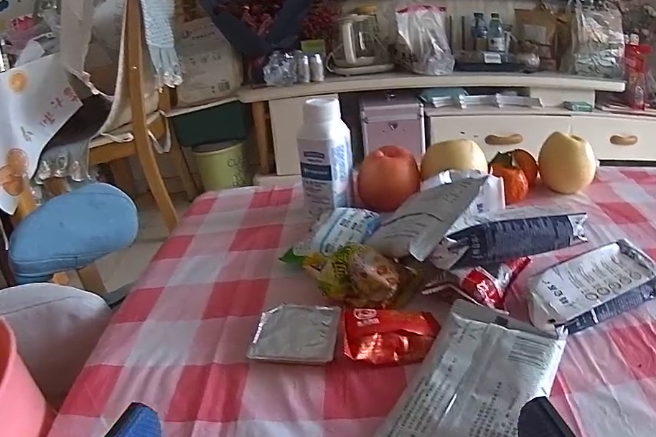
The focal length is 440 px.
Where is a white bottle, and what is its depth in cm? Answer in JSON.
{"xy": [324, 159], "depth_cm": 46.0}
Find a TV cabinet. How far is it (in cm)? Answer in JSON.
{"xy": [485, 123], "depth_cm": 144.8}
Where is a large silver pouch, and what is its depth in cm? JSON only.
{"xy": [460, 414], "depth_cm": 24.8}
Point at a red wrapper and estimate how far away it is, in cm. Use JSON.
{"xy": [385, 335], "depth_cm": 30.4}
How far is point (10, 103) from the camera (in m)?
0.967
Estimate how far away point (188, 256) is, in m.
0.466
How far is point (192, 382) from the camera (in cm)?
30.5
